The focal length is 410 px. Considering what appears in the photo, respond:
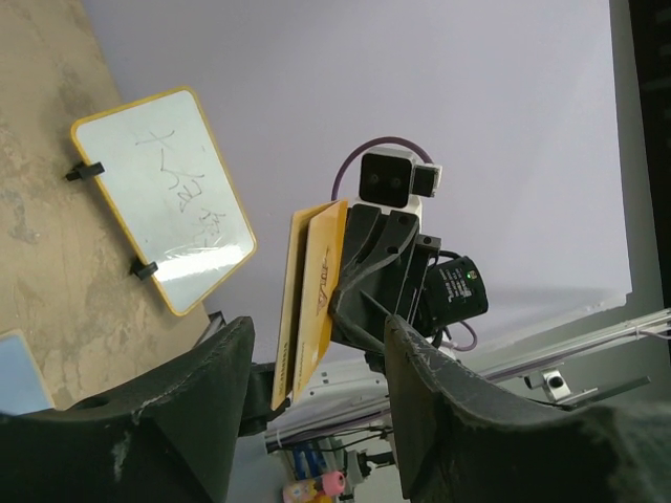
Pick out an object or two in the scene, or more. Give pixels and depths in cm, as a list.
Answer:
- orange-gold card (311, 304): 17.4 cm
- worktop (42, 272): 40.7 cm
- whiteboard (163, 193): 58.6 cm

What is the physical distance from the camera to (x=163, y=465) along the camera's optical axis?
69 millimetres

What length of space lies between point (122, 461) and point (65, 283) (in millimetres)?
463

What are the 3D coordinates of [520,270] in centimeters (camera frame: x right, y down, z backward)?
(39.2, 3.4, -88.5)

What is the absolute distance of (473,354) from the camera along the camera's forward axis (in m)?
0.93

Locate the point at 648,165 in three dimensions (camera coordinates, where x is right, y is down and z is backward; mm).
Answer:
(1745, -511, -2285)

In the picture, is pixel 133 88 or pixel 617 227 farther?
pixel 617 227

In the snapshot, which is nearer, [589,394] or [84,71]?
[84,71]

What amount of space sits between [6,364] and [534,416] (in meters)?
0.41

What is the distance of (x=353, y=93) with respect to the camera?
74.7 centimetres

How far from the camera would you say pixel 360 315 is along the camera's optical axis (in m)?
0.25

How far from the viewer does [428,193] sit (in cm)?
33.0

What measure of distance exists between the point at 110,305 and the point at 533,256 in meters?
0.80

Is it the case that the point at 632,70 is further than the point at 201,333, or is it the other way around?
the point at 632,70

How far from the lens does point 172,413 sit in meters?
0.07

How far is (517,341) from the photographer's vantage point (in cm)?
92.8

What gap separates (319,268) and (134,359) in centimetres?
44.6

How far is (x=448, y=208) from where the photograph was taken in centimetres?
82.7
